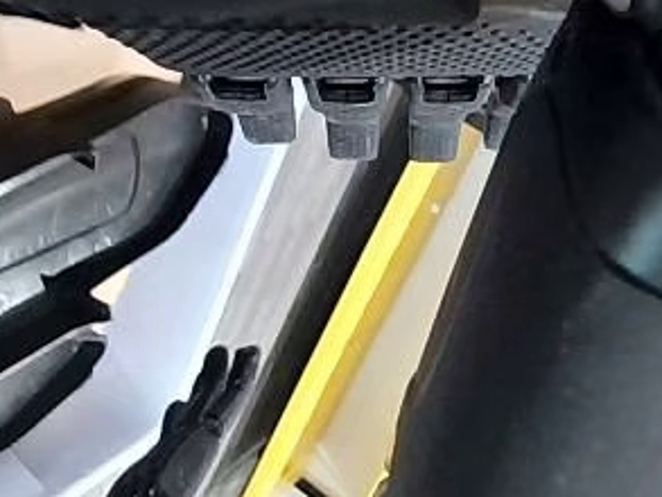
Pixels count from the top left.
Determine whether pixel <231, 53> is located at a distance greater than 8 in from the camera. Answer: no
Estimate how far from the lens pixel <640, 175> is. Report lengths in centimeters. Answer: 5.3 cm
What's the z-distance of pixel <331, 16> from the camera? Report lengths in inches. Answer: 2.4 in
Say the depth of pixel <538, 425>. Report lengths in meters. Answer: 0.067 m
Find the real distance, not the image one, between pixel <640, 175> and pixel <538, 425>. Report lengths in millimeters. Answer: 28 mm
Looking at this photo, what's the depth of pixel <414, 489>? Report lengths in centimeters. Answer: 8.2 cm
